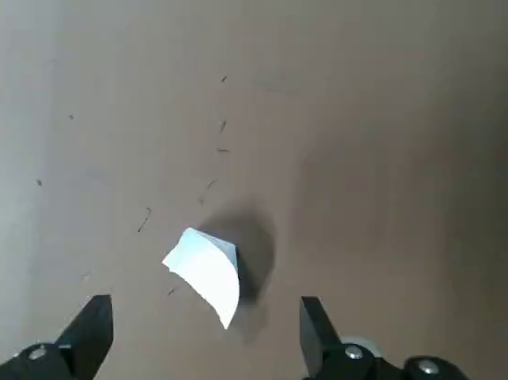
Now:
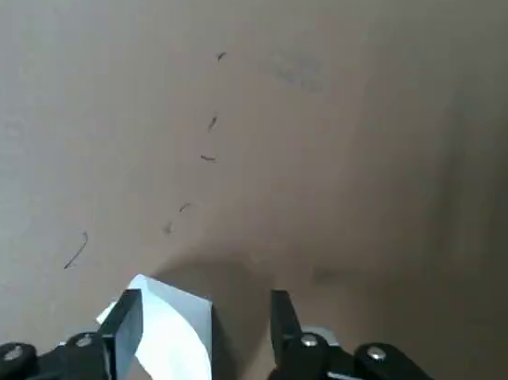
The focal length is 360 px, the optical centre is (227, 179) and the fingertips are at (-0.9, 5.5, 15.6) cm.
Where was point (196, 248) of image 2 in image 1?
[221, 209]
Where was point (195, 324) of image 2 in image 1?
[226, 254]
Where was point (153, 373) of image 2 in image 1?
[199, 288]
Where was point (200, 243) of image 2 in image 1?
[223, 206]
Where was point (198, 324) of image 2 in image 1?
[228, 255]
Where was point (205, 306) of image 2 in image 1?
[232, 247]
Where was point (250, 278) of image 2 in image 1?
[260, 228]
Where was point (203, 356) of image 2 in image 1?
[234, 277]
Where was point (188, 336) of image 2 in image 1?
[224, 263]
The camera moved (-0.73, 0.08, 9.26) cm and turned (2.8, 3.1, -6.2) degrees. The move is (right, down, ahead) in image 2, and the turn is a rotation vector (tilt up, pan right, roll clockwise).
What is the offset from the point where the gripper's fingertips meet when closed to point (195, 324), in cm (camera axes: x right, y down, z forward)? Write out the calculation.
Match in image 1: (226, 254)
Lens distortion: small
Corrected for the turn = (226, 254) rotated by (-2.8, -3.1, 6.2) degrees = (197, 271)
Shift in y = 271 - 324 = -53 px
Pixels from centre = 271 - 179 = 92 px
Depth = (focal length * move down - pixels from centre * move ahead) / shift = (360 * 0.08 - 92 * 9.26) / (-53) = (28.8 - 851.92) / (-53) = -823.12 / (-53) = 15.5 cm
Right of the camera = (x - centre x) * depth / focal length = (195 - 227) * 15.5 / 360 = -1.4 cm
Down from the camera = (y - centre y) * depth / focal length = (324 - 179) * 15.5 / 360 = 6.2 cm
Offset = (right, down, depth) - fingertips = (-1.4, 6.2, 15.5) - (-0.9, 5.5, 15.6) = (-0.5, 0.7, -0.1) cm
Between the fingers? yes
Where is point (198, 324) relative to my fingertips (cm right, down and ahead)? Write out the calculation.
Match in image 1: (228, 255)
Lens distortion: small
Corrected for the turn = (228, 255) rotated by (-2.8, -3.1, 6.2) degrees = (199, 272)
Shift in y = 272 - 324 = -52 px
Pixels from centre = 272 - 179 = 93 px
Depth = (focal length * move down - pixels from centre * move ahead) / shift = (360 * 0.08 - 93 * 9.26) / (-52) = (28.8 - 861.18) / (-52) = -832.38 / (-52) = 16.0 cm
Right of the camera = (x - centre x) * depth / focal length = (198 - 227) * 16.0 / 360 = -1.3 cm
Down from the camera = (y - centre y) * depth / focal length = (324 - 179) * 16.0 / 360 = 6.4 cm
Offset = (right, down, depth) - fingertips = (-1.3, 6.4, 16.0) - (-0.9, 5.5, 15.6) = (-0.4, 0.9, 0.4) cm
Between the fingers? maybe
